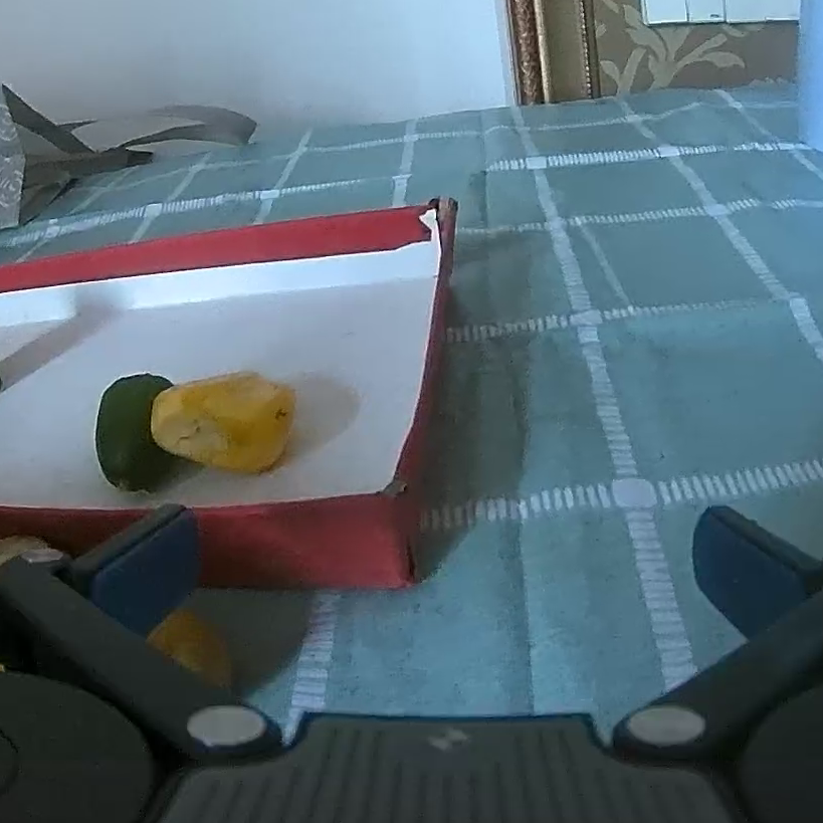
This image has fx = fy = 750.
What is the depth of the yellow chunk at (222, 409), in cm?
24.7
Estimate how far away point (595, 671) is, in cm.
16.3
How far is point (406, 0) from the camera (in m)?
0.75
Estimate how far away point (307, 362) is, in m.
0.30
